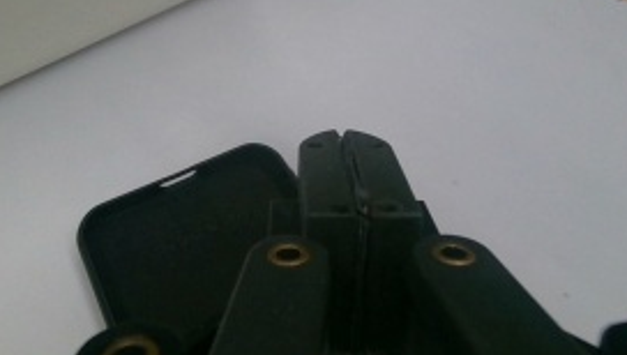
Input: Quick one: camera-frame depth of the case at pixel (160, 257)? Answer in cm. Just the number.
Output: 17.6
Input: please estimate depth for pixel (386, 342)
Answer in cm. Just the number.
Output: 8.2
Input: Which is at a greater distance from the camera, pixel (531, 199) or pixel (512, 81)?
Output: pixel (512, 81)
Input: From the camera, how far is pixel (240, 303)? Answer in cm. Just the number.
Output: 6.3
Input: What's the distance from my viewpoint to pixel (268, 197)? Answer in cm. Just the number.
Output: 19.3
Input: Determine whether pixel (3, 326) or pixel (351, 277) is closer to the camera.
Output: pixel (351, 277)
